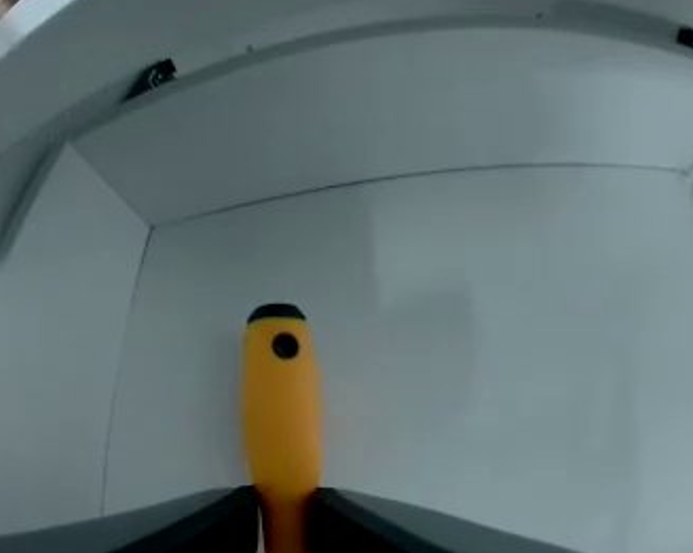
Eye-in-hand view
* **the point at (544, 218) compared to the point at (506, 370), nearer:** The point at (506, 370).
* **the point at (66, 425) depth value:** 11 cm.
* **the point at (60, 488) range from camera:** 10 cm.
